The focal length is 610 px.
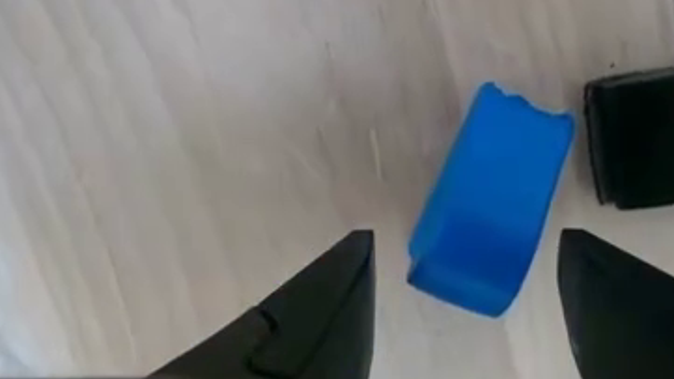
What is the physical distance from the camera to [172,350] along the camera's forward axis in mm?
144

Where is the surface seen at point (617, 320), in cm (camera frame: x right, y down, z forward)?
(3.8, 1.8, 7.9)

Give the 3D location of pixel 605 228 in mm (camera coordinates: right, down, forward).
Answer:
(56, 8, 120)

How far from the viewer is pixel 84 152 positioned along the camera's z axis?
13.2 centimetres

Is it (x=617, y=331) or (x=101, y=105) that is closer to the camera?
(x=617, y=331)

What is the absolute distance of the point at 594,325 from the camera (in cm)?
8.7

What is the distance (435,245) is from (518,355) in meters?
0.05

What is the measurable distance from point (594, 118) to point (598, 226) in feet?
0.08

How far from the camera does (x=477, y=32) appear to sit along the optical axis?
0.11 metres

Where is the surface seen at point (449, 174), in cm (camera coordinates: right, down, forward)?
(2.1, -0.3, 11.0)

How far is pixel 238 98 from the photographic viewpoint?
12.4 centimetres

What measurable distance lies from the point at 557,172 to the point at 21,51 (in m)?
0.11

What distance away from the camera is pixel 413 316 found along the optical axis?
0.13 m

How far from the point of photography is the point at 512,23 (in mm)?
111

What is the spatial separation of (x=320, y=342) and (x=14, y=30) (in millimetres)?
97

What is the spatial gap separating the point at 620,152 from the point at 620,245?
0.076 ft

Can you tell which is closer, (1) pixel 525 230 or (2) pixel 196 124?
(1) pixel 525 230

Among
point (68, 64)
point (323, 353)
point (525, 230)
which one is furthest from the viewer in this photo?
point (68, 64)

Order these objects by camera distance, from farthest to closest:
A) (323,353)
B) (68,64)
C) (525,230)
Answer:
1. (68,64)
2. (525,230)
3. (323,353)

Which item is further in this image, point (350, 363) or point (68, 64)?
point (68, 64)

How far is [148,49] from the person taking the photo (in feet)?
0.40

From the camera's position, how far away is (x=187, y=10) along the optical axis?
0.392 feet

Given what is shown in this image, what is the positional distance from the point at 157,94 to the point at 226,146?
0.056 ft
